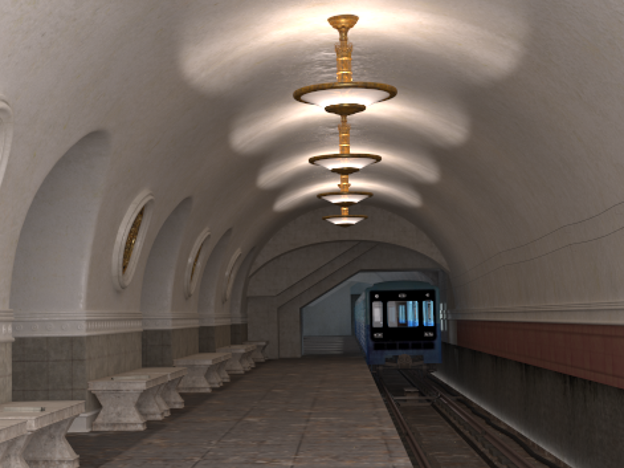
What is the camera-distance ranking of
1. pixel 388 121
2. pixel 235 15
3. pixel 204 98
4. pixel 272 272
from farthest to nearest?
pixel 272 272
pixel 388 121
pixel 204 98
pixel 235 15

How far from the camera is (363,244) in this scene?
3216 centimetres

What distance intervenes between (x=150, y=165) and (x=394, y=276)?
1678 inches

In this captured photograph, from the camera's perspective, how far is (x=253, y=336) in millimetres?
32059

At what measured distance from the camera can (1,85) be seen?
7.71 m

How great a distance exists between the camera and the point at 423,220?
92.7ft

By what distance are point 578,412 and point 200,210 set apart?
6329mm

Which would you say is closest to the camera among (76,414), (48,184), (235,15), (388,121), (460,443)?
(76,414)

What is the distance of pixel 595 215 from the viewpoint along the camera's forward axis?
42.5 feet

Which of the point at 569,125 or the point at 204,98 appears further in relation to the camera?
the point at 204,98

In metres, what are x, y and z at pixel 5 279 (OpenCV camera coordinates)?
(-2.40, 0.35, 9.11)

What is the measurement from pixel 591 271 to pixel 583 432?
2594 mm

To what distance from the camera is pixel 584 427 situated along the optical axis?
1527cm

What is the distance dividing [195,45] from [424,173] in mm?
10980

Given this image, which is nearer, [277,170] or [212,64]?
[212,64]

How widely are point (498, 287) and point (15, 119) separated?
49.5 ft

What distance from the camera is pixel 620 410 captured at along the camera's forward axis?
43.5 ft

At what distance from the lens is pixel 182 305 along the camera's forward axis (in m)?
19.2

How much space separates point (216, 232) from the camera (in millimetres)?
21008

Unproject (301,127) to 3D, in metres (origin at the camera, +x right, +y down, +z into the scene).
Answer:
(-0.16, -1.58, 17.48)

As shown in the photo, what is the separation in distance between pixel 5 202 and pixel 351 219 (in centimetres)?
1704

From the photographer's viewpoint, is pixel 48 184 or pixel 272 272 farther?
pixel 272 272

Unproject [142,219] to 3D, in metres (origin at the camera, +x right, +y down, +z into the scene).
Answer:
(-2.04, -0.18, 14.05)
